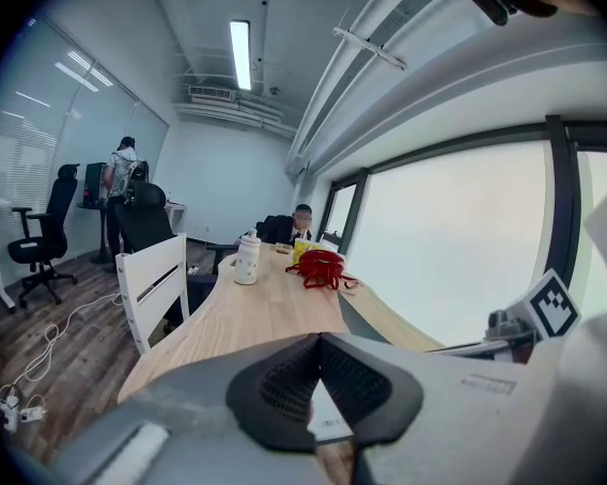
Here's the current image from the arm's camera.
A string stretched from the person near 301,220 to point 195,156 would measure 3.01 metres.
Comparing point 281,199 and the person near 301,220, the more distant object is point 281,199.
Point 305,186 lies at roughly 2.98 metres from the camera.
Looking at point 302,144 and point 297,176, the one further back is point 297,176.
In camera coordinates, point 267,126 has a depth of 2.82 metres.
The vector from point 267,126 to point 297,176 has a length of 1.19 metres.
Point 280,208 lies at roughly 3.38 metres from the camera.
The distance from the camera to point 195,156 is 2.81 metres.
